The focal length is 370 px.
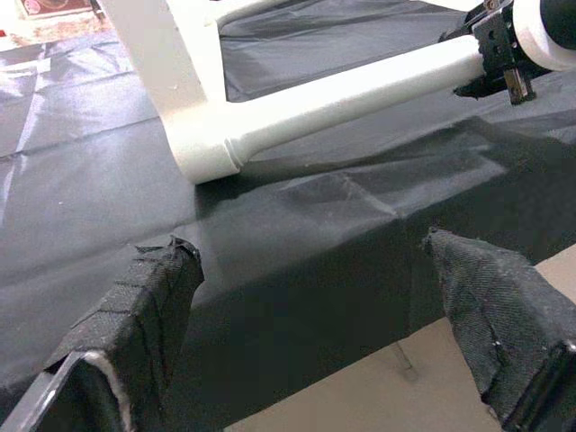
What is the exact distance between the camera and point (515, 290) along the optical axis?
70mm

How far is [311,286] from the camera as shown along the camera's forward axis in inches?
9.05

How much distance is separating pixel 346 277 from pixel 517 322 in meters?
0.170

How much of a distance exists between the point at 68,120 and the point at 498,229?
18.72 inches

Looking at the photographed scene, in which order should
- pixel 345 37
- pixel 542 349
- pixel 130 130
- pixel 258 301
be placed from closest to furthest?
pixel 542 349 → pixel 258 301 → pixel 130 130 → pixel 345 37

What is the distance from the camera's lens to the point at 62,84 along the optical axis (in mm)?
556

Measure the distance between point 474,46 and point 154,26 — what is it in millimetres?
228

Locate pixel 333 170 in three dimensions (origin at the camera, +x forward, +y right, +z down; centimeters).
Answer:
(28.9, 3.4, -3.9)

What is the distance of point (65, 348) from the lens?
6.1 centimetres

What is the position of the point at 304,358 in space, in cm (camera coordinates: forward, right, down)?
(25.4, 1.0, 9.6)

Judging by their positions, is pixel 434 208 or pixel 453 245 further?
pixel 434 208

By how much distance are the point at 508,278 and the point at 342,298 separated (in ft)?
0.574

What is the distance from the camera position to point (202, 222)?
0.865 ft

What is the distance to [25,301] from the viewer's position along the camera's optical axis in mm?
228

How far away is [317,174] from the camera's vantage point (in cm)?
28.8

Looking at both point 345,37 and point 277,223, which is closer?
point 277,223

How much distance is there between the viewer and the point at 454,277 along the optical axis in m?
0.091

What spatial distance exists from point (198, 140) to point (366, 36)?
0.408 metres

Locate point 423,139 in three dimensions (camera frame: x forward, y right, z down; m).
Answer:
(0.305, 0.112, -0.067)

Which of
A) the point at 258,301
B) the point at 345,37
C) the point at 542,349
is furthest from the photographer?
the point at 345,37

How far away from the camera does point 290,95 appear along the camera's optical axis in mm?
269

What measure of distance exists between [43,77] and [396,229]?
2.083ft

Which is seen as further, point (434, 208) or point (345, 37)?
point (345, 37)
